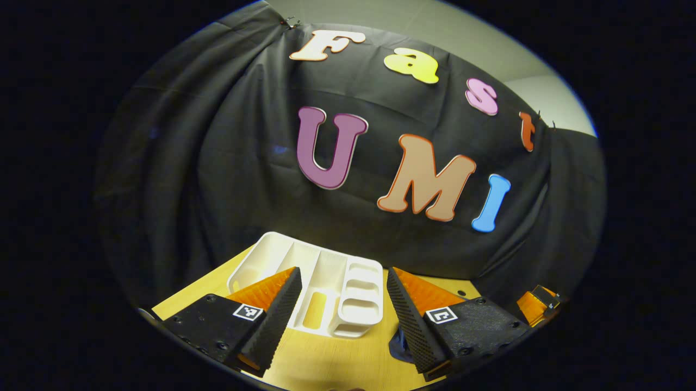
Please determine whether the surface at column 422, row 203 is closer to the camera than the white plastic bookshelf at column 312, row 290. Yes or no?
No

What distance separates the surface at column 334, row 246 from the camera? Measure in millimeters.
668 millimetres

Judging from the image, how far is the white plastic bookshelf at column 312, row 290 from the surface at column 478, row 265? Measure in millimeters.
767 millimetres

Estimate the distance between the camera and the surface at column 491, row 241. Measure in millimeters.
593 millimetres

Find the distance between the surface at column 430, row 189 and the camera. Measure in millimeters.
542 millimetres

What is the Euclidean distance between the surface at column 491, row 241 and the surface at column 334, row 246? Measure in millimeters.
727 millimetres

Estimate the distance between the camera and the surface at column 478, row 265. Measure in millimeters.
627 millimetres

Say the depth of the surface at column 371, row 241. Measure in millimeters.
641 millimetres

